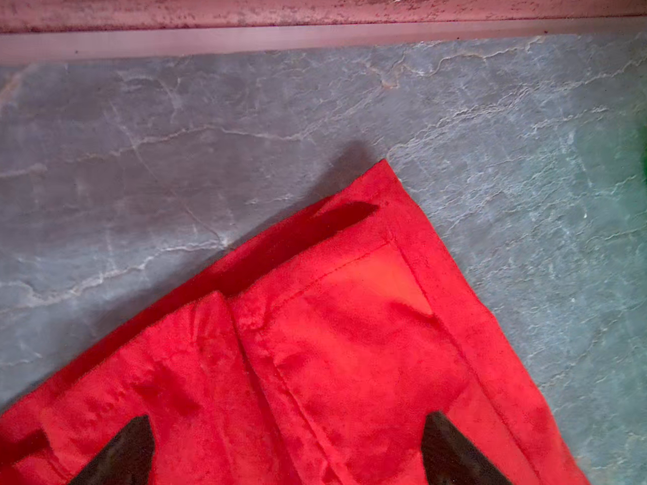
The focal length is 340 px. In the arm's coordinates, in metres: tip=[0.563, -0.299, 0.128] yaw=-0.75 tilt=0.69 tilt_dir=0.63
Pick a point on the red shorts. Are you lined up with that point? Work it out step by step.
Red shorts: at (288, 369)
Spot straight below the gripper: (258, 380)
Error right in the image ~ 0.016 m
Error up in the image ~ 0.005 m
Image right, in the arm's axes = (cos(yaw), sin(yaw)) = (cos(-0.75), sin(-0.75)) = (0.732, -0.682)
Image up, in the arm's axes = (-sin(yaw), cos(yaw)) = (0.682, 0.732)
Move = error right * image right + error up * image up = 0.016 * (0.732, -0.682) + 0.005 * (0.682, 0.732) = (0.015, -0.007) m
New position = tip + move = (0.563, -0.299) + (0.015, -0.007) = (0.578, -0.306) m
Length of the move = sqrt(0.015**2 + (-0.007)**2) = 0.017 m
Lined up (within 0.02 m)? 0.017 < 0.02, so yes
